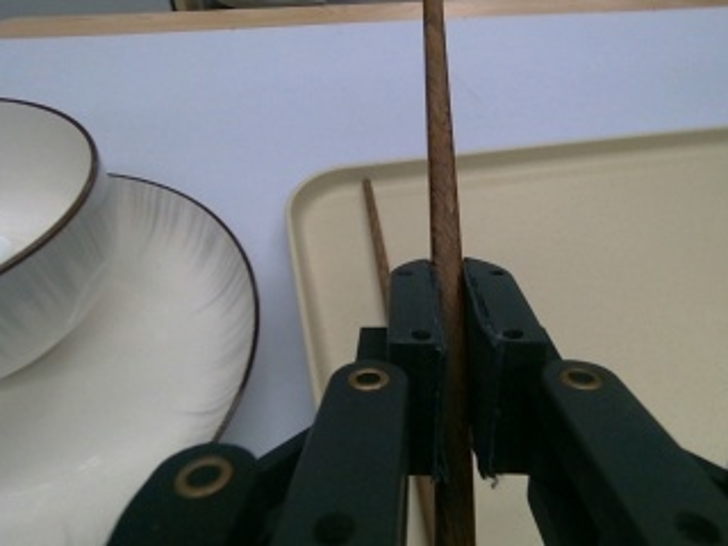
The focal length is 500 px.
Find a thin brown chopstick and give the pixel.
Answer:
(440,171)

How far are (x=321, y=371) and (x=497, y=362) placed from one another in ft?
0.405

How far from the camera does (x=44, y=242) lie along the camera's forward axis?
14.4 cm

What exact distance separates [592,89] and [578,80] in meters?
0.014

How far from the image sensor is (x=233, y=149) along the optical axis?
11.61 inches

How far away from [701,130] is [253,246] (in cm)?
28.3

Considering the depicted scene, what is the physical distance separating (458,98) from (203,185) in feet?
0.592

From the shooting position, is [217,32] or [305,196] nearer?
[305,196]

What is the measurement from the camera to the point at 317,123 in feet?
1.030

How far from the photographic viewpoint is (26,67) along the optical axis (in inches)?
13.91

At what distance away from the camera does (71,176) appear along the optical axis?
0.193 metres

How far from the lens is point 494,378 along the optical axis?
0.245 feet

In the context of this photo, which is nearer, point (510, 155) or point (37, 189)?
point (37, 189)

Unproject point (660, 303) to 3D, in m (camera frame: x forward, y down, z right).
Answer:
(0.220, 0.014, 0.138)

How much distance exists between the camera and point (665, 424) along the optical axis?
0.181 m

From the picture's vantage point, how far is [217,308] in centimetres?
20.3

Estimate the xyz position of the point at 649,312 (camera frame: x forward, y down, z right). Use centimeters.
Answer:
(21.6, 1.8, 13.0)

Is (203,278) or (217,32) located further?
(217,32)
